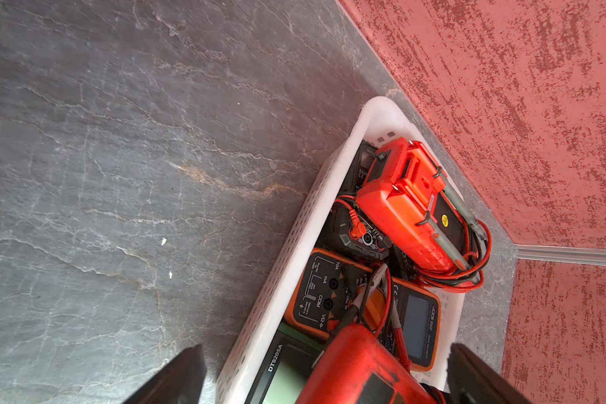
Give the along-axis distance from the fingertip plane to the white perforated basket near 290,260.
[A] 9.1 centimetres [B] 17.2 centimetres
A
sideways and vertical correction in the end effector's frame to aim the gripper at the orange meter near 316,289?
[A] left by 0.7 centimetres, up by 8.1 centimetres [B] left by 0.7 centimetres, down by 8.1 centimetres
B
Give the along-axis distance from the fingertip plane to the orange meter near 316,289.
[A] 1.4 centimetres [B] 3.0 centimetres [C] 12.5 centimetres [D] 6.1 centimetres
C
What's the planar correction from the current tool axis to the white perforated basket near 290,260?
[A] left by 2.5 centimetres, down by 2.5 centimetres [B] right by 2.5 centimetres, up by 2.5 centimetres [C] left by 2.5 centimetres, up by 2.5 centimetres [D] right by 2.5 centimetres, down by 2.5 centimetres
A
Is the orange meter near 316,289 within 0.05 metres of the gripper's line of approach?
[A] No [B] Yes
A
